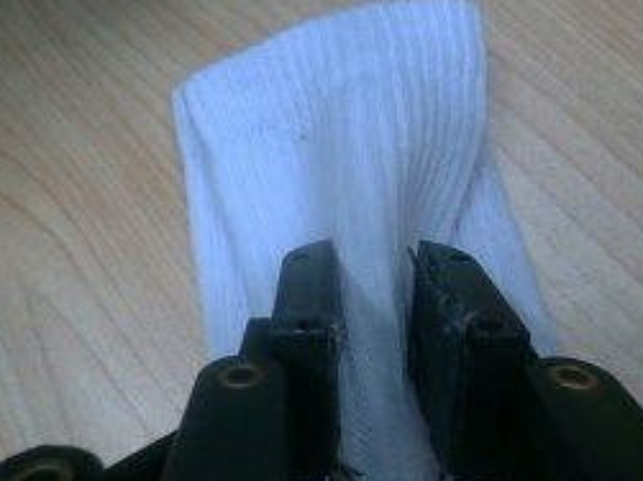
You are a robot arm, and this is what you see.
How far from the camera would you say the spot at (616, 262) is (inches)? Answer in a sentence.
Answer: The spot at (616, 262) has a depth from the camera of 4.7 inches.
How far from the camera would you say the cloth located at (367, 267) is (inches)? Answer in a sentence.
Answer: The cloth located at (367, 267) has a depth from the camera of 3.7 inches.
How far from the camera would you say the spot at (301, 218) is (inches)? Answer in a sentence.
Answer: The spot at (301, 218) has a depth from the camera of 4.2 inches.
How far from the camera would you say the spot at (603, 190) is (inches)? Answer in a sentence.
Answer: The spot at (603, 190) has a depth from the camera of 4.9 inches.
How far from the camera would you say the spot at (193, 208) is (inches)? Answer in a sentence.
Answer: The spot at (193, 208) has a depth from the camera of 5.2 inches.
